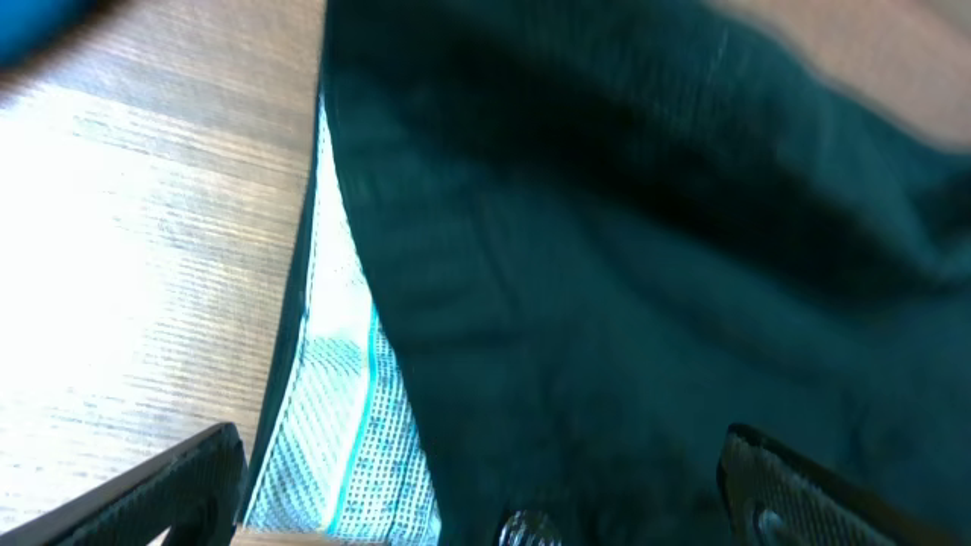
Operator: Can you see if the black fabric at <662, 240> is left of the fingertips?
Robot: no
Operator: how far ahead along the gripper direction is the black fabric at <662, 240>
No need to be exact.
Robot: 12 cm
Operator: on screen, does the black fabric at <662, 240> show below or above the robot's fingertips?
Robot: above
